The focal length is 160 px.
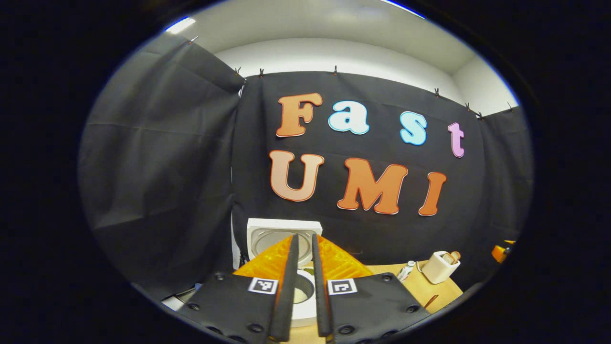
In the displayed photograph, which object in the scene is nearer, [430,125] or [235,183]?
[430,125]

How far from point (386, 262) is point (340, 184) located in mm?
657

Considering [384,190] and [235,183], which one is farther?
[235,183]

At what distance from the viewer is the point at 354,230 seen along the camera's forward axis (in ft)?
2.462

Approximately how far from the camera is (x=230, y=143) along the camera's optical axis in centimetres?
88.3

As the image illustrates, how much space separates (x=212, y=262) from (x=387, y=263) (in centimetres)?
113.6

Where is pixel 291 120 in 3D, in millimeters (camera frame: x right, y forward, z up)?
(-88, 840, 358)

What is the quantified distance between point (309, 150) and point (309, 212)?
1.246ft

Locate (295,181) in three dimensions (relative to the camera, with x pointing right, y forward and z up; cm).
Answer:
(-6.1, 83.1, -4.5)

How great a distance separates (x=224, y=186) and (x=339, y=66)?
122.0 centimetres

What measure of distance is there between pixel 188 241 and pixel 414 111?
150.7cm

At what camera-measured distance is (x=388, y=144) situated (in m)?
0.710

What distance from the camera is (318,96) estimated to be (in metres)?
0.802

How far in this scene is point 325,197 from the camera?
78.6 centimetres

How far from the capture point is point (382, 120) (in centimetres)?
71.4

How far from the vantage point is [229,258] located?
2.862 ft

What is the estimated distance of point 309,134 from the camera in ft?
2.677

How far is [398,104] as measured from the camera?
0.685 metres

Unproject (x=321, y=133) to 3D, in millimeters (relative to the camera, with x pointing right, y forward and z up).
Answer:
(82, 799, 253)

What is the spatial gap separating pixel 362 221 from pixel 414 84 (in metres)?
1.112

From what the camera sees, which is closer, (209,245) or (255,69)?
(209,245)
